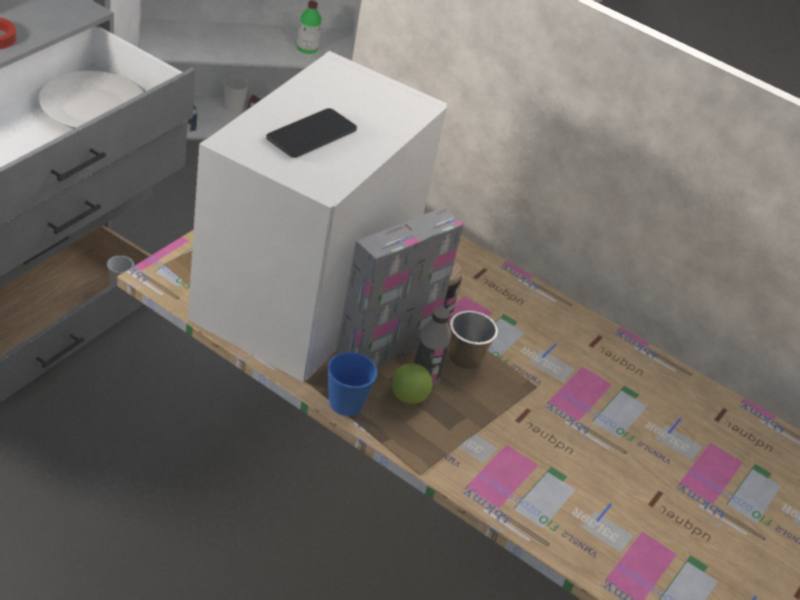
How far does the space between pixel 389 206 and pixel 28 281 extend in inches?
55.79

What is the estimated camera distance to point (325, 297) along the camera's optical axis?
2132 mm

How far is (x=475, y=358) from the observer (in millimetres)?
2308

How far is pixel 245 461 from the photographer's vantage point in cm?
294.3

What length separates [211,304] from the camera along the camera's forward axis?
7.381ft

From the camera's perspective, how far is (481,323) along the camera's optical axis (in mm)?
2342

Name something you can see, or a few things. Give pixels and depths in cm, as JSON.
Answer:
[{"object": "phone", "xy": [311, 132], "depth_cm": 210.9}]

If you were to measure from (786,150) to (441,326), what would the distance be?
0.69m

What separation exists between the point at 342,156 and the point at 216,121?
1.96 metres

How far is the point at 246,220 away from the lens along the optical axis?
2087mm

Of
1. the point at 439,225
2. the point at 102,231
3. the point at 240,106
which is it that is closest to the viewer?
the point at 439,225

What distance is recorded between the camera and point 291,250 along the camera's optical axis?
6.795 feet

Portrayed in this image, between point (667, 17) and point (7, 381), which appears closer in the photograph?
point (7, 381)

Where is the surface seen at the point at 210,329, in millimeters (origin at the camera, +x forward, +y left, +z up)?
(2289, 350, -55)

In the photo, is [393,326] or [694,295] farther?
[694,295]

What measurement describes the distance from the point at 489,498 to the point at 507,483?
0.166ft

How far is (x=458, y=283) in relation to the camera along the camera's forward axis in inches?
93.62

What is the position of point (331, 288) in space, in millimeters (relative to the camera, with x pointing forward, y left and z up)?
(2139, 118, 20)
